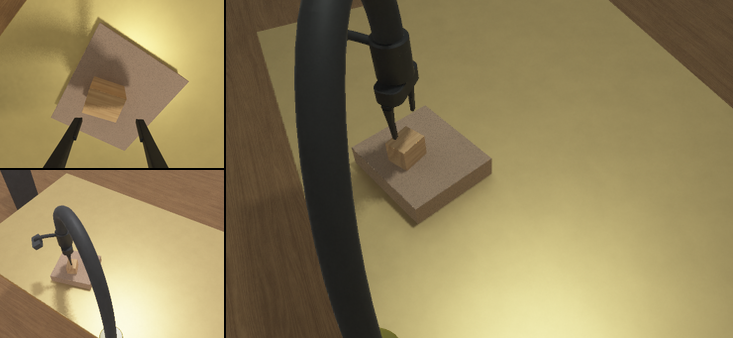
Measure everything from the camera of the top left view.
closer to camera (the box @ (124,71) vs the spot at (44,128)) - The box @ (124,71)
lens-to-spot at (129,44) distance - 18.3 cm
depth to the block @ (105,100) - 17.1 cm
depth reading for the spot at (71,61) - 23.5 cm
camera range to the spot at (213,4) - 19.6 cm
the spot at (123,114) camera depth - 23.2 cm
